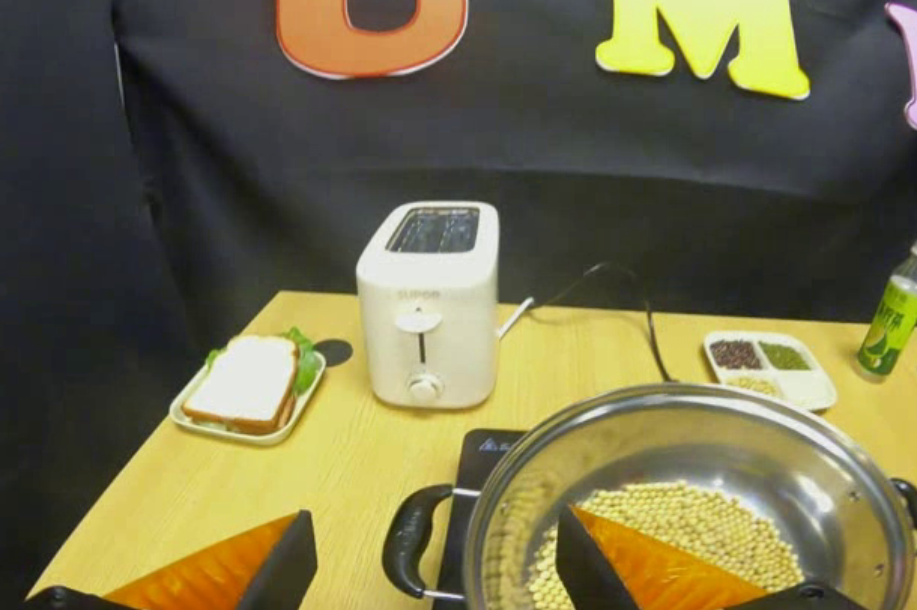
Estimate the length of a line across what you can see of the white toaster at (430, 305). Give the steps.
Real size: about 11.4 cm
Edge pixels: (360, 305), (496, 305)
Apparent size = 496 - 360 = 136 px
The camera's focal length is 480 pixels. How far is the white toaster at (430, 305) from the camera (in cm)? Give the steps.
Distance from the camera = focal length * real size / apparent size = 480 * 11.4 / 136 = 40.2 cm
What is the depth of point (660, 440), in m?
0.295
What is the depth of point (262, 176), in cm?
61.0
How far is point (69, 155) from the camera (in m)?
0.473
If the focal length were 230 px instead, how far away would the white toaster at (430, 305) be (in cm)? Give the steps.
Distance from the camera = focal length * real size / apparent size = 230 * 11.4 / 136 = 19.3 cm
